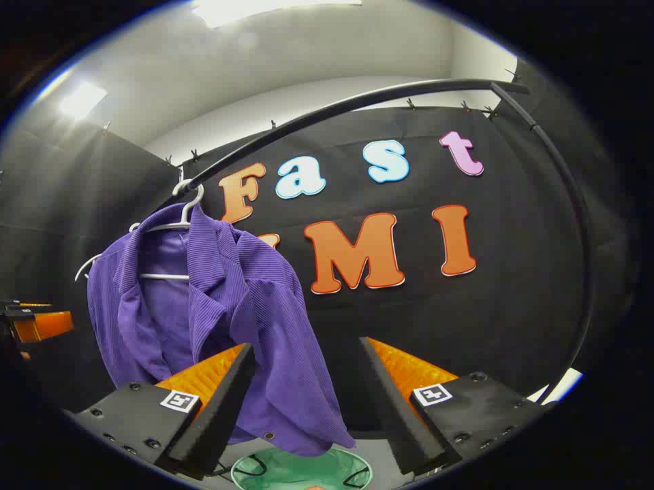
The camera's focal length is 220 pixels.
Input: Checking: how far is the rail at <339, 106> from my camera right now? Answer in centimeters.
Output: 20.2 cm
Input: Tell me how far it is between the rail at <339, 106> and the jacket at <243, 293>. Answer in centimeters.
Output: 29.3 cm
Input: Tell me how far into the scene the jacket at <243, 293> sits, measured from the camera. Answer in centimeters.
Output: 27.1 cm
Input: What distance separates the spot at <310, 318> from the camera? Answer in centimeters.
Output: 86.6 cm
